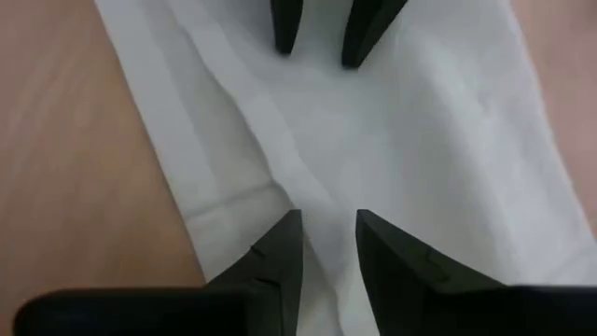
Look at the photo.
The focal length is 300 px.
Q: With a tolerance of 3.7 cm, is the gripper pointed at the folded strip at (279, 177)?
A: yep
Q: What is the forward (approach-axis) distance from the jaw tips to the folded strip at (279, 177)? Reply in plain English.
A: About 1.1 cm, forward only.
